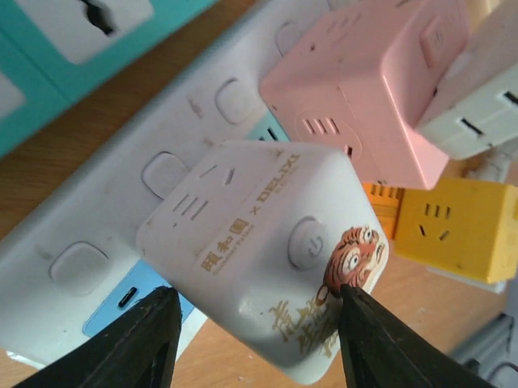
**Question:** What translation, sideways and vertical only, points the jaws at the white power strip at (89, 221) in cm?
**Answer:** left: 5.5 / up: 1.9

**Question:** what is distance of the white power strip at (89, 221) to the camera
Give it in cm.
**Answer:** 10.2

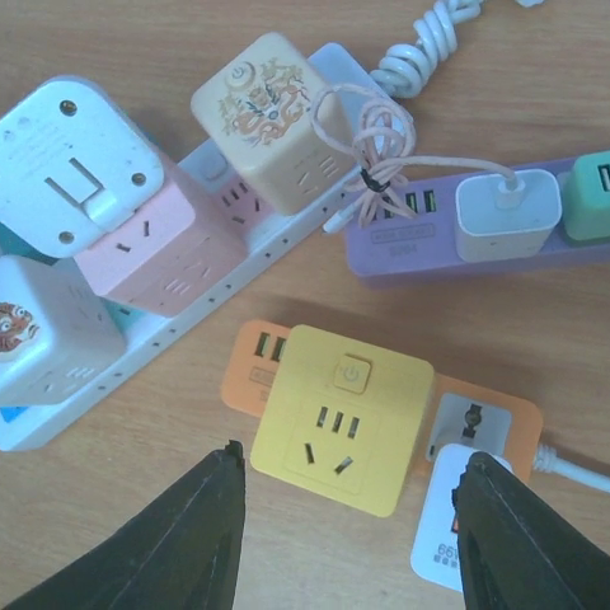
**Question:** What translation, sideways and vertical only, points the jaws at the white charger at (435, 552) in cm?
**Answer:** right: 3.0 / down: 8.8

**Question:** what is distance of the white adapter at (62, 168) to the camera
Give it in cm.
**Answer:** 19.6

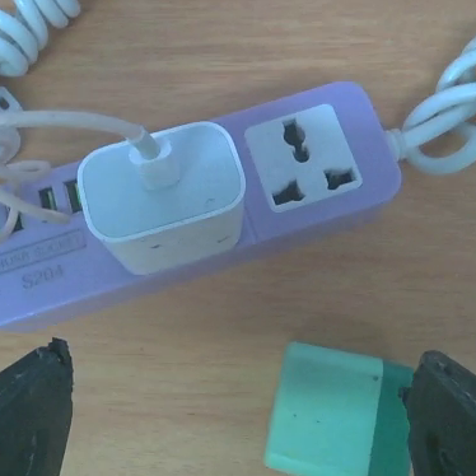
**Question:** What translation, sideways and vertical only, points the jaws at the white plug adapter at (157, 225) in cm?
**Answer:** left: 2.1 / up: 1.0

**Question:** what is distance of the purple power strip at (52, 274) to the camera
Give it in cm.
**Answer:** 16.8

